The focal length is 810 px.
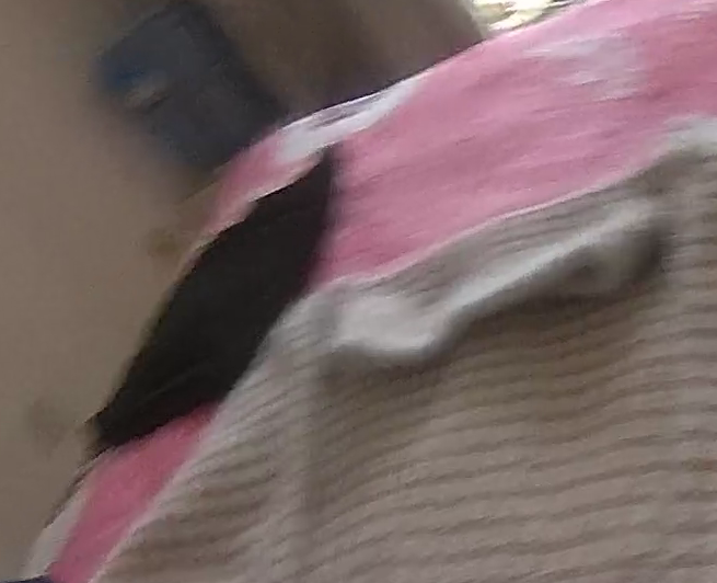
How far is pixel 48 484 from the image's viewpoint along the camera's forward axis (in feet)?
4.775

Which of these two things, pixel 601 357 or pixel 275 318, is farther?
pixel 275 318

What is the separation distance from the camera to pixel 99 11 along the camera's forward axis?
1789 mm

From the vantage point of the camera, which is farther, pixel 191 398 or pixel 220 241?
pixel 220 241

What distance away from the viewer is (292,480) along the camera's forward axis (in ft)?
1.362

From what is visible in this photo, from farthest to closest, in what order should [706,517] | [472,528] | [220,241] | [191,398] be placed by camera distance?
[220,241], [191,398], [472,528], [706,517]

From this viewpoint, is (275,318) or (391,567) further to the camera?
(275,318)

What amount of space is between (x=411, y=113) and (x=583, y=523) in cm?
59.8

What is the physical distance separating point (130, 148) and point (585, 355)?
161.5 cm

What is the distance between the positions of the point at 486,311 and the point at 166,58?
4.959ft

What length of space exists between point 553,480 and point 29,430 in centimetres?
137.0

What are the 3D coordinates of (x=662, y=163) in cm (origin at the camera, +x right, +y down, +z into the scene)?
(16.0, -7.4, 41.5)

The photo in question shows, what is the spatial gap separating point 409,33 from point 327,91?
248 mm

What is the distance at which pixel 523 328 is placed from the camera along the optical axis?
0.398 metres

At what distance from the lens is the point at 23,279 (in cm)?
153.9

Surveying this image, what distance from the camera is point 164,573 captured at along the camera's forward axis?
422 millimetres

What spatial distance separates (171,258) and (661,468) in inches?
64.90

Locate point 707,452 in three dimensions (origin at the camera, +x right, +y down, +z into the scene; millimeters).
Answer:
(123, 53, 263)

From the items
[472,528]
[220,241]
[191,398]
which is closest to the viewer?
[472,528]

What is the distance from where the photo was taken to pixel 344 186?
0.766 meters

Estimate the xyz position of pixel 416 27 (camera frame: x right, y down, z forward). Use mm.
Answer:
(114, -595, 1758)

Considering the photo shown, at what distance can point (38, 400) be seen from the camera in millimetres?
1496

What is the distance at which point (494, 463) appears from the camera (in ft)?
1.102
